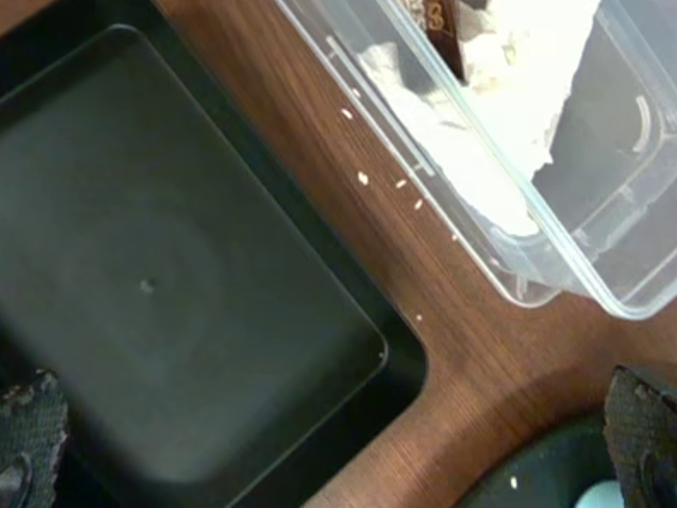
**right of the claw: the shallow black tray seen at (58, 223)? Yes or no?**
no

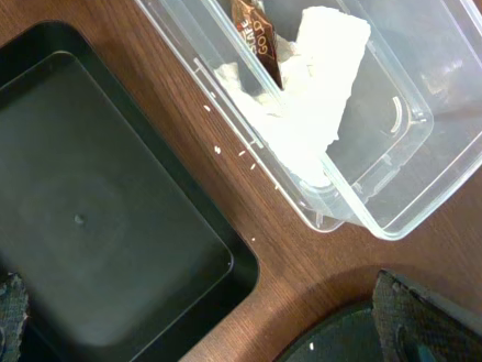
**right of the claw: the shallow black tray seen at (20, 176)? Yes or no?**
no

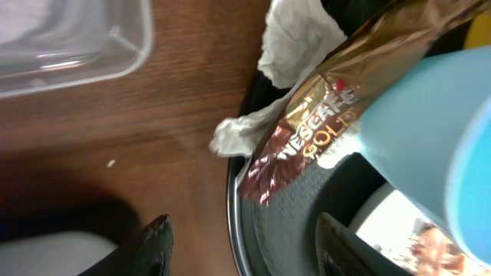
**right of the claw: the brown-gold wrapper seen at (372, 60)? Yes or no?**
yes

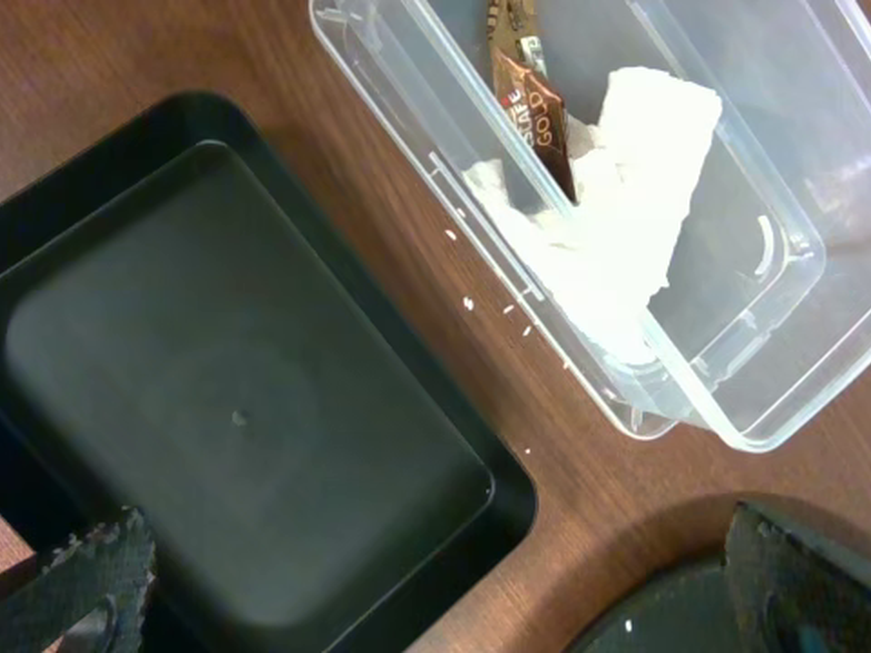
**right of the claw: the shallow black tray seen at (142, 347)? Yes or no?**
no

